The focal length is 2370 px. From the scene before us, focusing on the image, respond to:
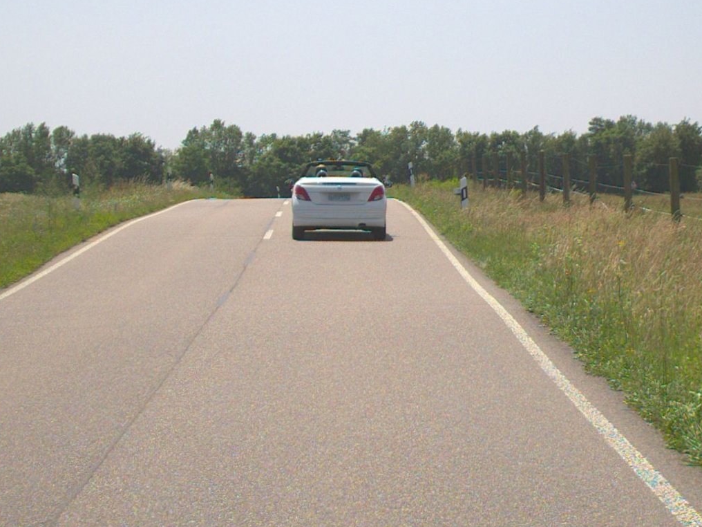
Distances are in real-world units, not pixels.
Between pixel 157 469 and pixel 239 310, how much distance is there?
11.5 m

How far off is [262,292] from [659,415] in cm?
1309

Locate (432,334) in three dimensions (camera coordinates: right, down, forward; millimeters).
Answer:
(705, 609, 20545)

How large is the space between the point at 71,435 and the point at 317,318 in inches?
349

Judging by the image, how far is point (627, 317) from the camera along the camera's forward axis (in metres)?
19.8

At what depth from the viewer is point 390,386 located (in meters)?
16.3

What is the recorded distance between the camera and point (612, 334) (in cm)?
1850

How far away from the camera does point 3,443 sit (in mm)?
13368

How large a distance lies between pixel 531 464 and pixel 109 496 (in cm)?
238

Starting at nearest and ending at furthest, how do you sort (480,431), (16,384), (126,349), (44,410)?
(480,431) < (44,410) < (16,384) < (126,349)

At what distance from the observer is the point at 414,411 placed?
14583mm

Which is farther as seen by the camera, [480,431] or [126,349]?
[126,349]

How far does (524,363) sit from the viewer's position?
59.3 feet

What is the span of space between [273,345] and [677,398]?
591cm

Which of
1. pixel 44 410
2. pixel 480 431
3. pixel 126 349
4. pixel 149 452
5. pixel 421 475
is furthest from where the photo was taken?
pixel 126 349

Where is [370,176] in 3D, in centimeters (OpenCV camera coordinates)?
(34, -151, 4112)

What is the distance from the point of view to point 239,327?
21394 millimetres

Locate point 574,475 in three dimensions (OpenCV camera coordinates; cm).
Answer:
(110, 103, 1162)

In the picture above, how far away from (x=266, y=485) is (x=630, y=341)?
24.1ft

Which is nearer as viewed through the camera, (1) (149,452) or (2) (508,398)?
(1) (149,452)

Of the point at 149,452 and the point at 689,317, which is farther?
the point at 689,317

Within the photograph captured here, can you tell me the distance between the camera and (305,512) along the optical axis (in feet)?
34.1

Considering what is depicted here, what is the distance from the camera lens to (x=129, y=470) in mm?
11858
